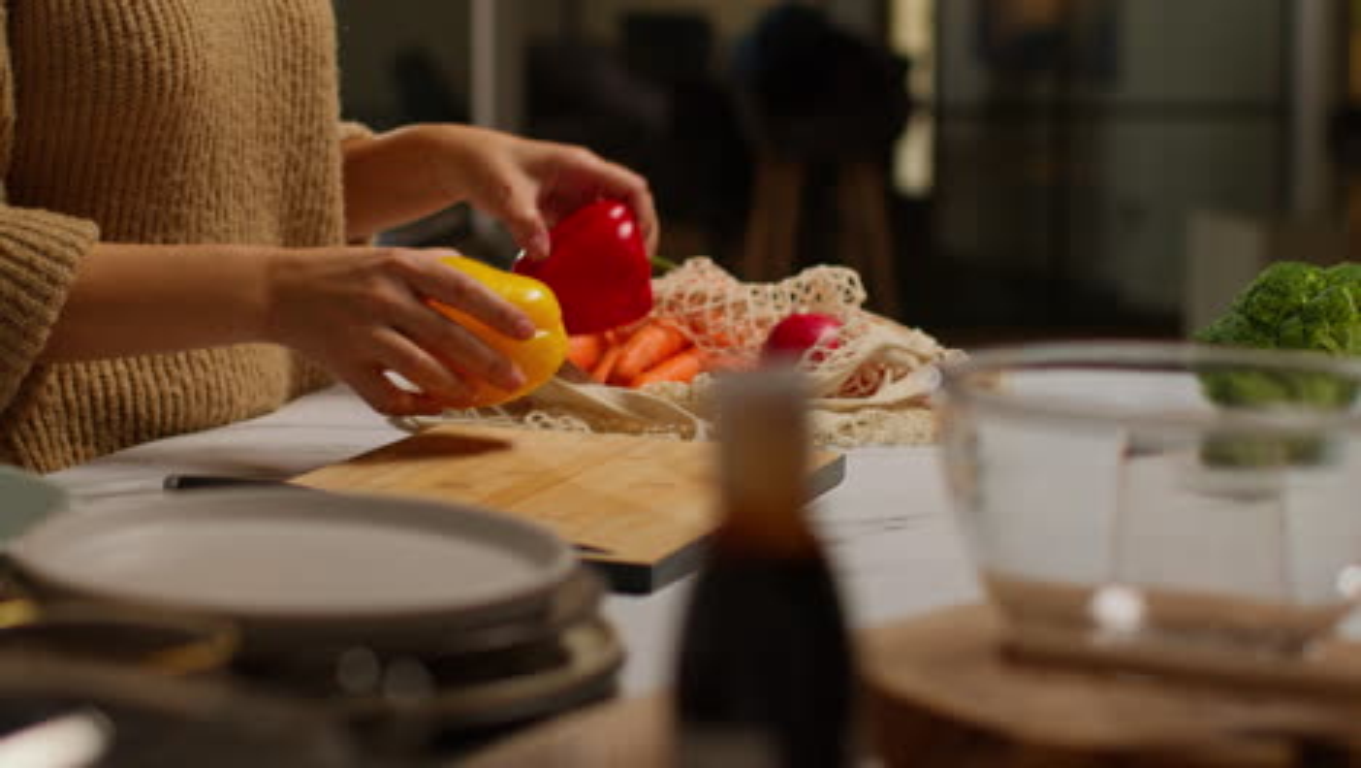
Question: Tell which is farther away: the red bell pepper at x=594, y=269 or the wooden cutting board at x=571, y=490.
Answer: red bell pepper

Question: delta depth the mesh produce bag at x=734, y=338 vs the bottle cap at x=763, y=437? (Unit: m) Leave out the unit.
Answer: 0.9

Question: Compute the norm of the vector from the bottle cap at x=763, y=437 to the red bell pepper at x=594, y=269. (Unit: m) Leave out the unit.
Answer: 0.9

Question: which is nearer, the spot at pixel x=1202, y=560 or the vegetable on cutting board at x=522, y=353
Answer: spot at pixel x=1202, y=560

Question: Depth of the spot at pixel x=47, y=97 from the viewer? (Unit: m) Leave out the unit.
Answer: 1.9

